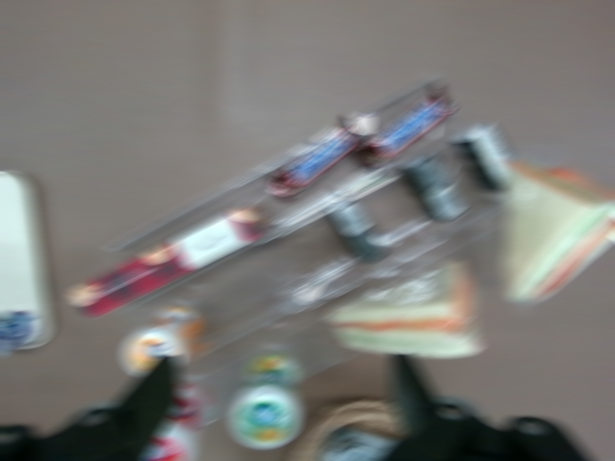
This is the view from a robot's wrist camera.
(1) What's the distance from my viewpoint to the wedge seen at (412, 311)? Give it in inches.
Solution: ~13.0 inches
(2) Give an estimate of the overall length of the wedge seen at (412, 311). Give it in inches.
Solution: ~5.2 inches
